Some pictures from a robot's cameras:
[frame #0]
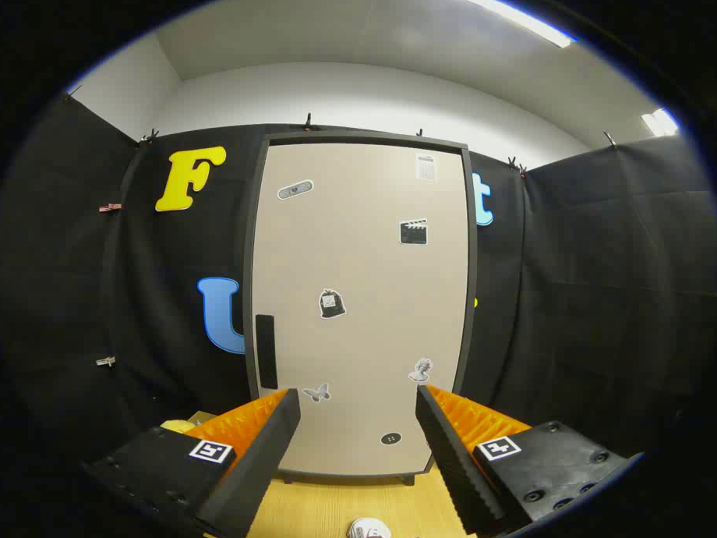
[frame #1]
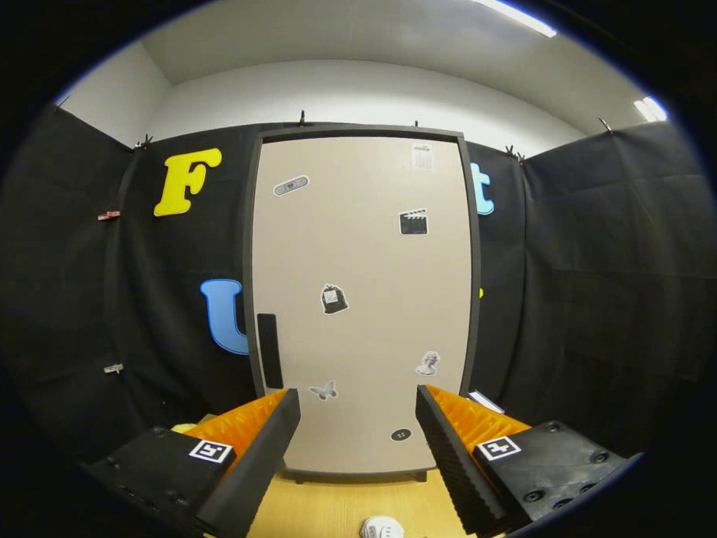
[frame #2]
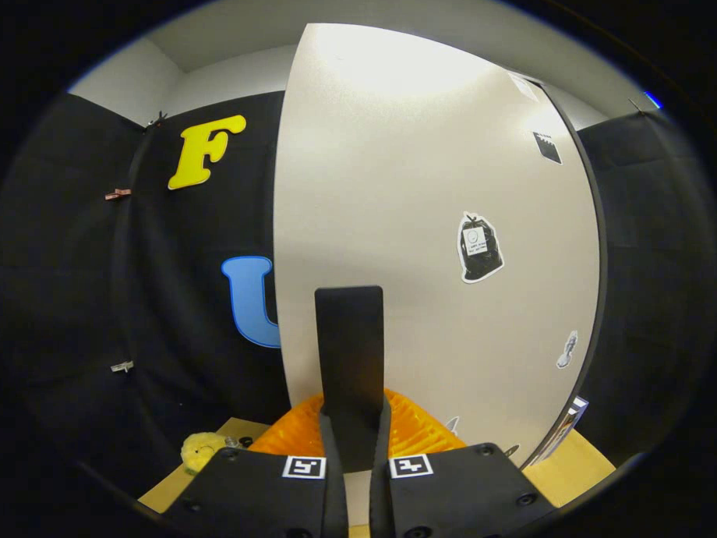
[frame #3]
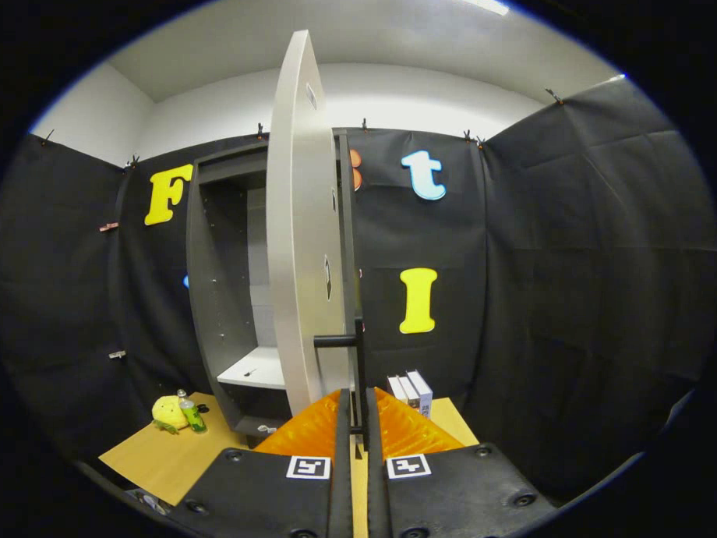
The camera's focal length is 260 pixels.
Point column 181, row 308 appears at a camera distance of 84.2cm.
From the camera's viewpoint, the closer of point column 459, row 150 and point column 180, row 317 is point column 180, row 317.
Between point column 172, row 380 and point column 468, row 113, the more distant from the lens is point column 468, row 113.
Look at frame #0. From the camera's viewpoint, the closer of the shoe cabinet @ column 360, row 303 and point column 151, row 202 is the shoe cabinet @ column 360, row 303.
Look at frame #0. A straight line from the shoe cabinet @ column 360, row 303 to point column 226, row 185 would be 84.9cm long.
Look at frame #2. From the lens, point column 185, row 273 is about 71.5cm away.
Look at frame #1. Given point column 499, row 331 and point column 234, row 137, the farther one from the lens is point column 499, row 331.
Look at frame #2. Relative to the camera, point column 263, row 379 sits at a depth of 69.5cm.
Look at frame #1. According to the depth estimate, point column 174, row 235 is 82.7cm from the camera.
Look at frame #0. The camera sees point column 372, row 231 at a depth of 40.0cm.
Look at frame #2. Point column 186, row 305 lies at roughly 69.9cm from the camera.
